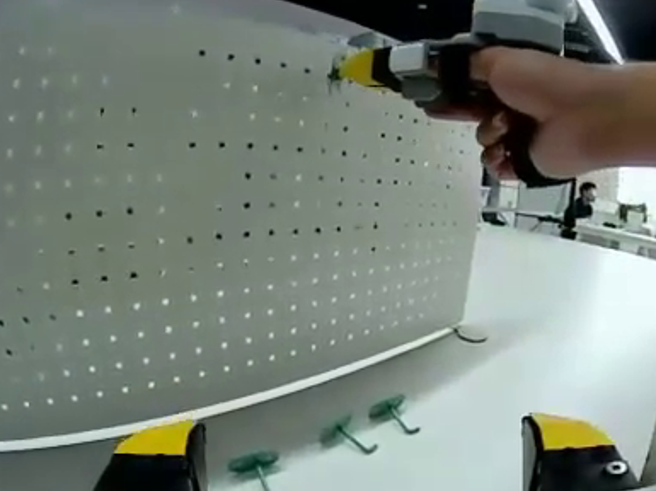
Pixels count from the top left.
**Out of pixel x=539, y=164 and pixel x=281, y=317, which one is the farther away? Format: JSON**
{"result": "pixel x=281, y=317"}

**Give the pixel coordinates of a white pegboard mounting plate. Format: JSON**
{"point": [169, 207]}

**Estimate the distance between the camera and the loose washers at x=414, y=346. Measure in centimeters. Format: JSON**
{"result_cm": null}

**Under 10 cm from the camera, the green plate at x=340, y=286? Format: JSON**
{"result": null}

